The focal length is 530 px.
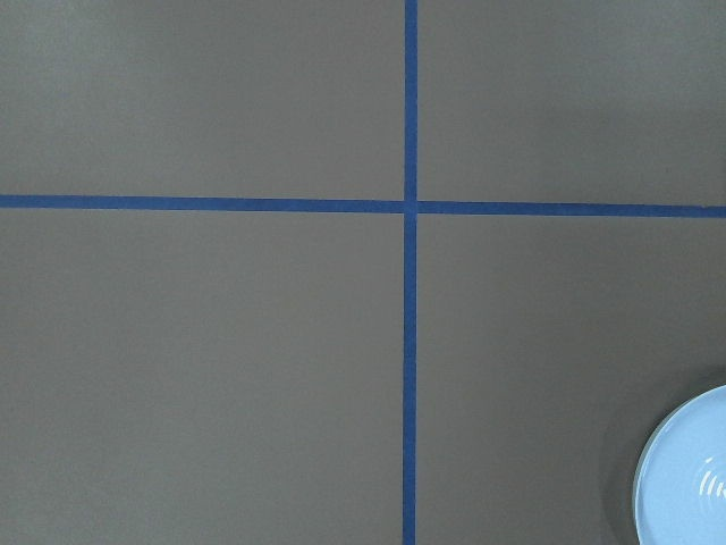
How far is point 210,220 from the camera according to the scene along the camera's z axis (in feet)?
1.345

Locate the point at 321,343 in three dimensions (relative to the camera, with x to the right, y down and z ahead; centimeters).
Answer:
(-3.2, 5.3, 40.9)

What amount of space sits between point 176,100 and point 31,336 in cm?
21.4

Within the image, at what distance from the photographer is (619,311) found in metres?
0.417

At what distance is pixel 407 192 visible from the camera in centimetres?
41.5

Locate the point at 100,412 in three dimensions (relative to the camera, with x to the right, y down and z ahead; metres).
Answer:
(-0.201, 0.106, 0.403)

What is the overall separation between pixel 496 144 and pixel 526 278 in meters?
0.109

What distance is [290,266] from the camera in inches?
16.17

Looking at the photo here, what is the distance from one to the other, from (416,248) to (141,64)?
260 mm

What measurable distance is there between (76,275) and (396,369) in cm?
25.8

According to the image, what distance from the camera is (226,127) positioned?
41.3 centimetres

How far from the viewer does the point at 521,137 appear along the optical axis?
419 millimetres

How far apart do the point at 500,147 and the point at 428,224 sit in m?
0.085

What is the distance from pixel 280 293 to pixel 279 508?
0.165 metres

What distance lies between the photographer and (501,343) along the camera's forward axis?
1.358ft

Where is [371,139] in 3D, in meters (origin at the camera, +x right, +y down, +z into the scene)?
(0.007, -0.107, 0.415)

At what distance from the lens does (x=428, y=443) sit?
409 millimetres

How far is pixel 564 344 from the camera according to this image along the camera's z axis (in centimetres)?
41.5
